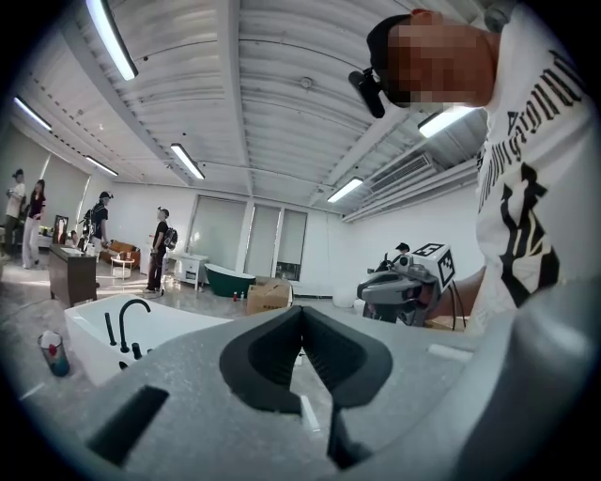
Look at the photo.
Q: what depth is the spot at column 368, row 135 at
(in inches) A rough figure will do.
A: It's 60 inches away.
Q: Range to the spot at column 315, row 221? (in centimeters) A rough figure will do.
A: It's 453 centimeters away.
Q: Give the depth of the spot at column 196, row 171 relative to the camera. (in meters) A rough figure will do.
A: 2.35 meters, roughly.
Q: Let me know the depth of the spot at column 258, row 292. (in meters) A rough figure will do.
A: 2.50 meters from the camera.
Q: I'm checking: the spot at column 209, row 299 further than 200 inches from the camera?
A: no
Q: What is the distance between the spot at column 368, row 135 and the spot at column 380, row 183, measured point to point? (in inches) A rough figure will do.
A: The distance is about 46 inches.
